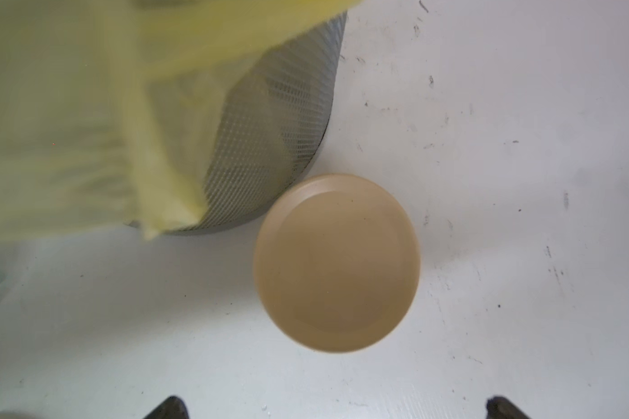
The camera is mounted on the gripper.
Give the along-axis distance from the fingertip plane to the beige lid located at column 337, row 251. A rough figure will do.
7 centimeters.
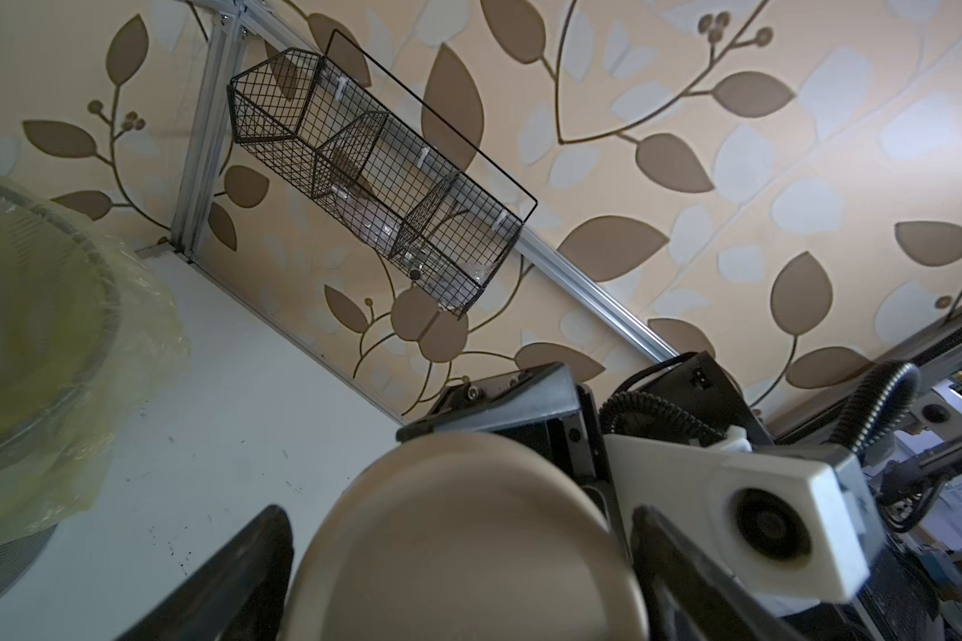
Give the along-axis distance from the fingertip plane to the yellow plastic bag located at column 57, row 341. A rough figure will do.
21 centimeters.
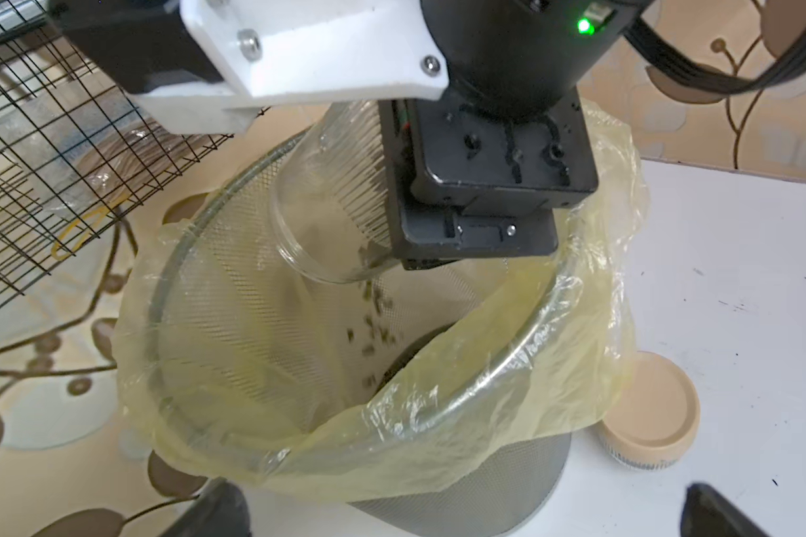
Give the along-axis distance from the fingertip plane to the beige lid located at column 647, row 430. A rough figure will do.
18 centimeters.
